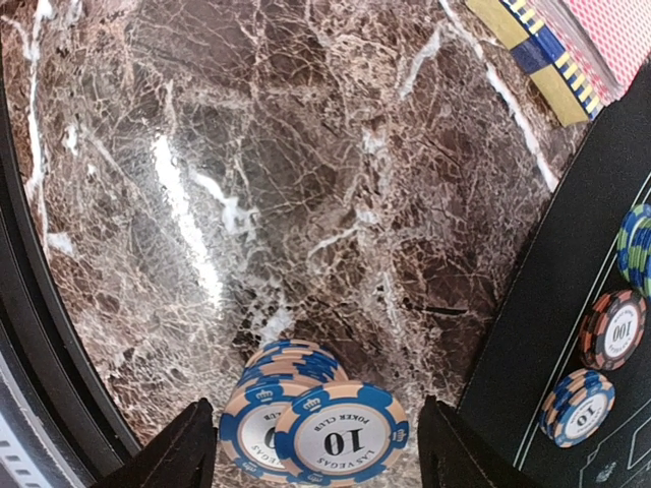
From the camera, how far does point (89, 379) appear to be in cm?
12.2

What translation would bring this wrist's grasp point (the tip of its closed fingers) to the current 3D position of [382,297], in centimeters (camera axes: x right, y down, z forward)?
(2.3, -3.3, 2.8)

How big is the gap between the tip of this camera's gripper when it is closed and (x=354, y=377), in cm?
3.5

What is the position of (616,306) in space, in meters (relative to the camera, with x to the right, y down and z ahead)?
(0.134, 0.028, 0.114)

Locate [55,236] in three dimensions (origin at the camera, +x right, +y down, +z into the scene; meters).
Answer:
(-0.105, -0.003, 0.114)

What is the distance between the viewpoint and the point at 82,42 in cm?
10.3

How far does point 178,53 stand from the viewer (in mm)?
107

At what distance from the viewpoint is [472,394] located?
0.416ft

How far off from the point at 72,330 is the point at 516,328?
184 millimetres

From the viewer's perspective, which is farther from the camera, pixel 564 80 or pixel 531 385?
pixel 531 385

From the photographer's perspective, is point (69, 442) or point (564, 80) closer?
point (564, 80)

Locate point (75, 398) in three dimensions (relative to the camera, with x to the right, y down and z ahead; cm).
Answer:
(-11.0, 7.0, 12.3)

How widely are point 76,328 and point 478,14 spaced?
0.676ft

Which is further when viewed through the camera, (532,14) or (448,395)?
(448,395)

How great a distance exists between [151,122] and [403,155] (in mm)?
90

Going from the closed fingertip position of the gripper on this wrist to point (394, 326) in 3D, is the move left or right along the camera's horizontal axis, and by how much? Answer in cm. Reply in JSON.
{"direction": "right", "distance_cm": 2.8}

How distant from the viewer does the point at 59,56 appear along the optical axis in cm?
10.3

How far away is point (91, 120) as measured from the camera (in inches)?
4.27

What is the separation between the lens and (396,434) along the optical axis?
0.295 feet

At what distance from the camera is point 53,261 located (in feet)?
0.377

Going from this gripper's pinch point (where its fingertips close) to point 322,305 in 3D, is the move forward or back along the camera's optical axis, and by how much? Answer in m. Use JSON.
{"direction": "forward", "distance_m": 0.027}

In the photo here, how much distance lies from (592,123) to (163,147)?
0.177 metres

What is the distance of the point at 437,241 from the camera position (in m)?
0.119

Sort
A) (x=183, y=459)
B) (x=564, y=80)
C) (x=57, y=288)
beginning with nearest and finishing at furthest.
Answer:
(x=183, y=459) → (x=564, y=80) → (x=57, y=288)

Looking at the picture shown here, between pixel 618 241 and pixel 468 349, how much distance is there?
9.1cm

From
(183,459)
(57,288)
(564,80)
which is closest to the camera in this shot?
(183,459)

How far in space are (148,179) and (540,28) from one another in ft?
0.497
